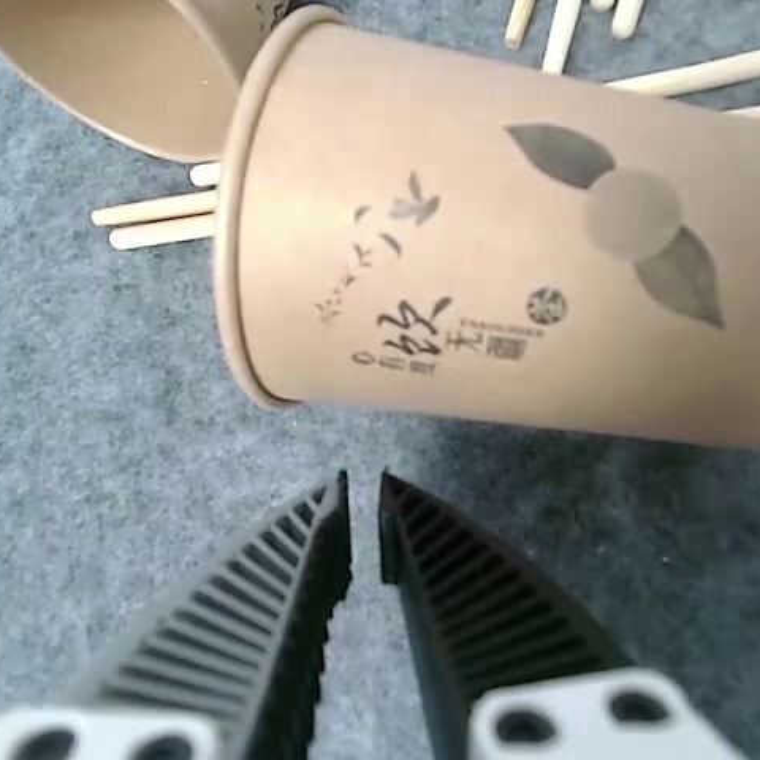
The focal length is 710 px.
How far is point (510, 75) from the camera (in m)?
0.099
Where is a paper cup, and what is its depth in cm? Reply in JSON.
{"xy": [537, 269], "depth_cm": 9.1}
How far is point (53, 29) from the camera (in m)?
0.169
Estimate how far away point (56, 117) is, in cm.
20.2
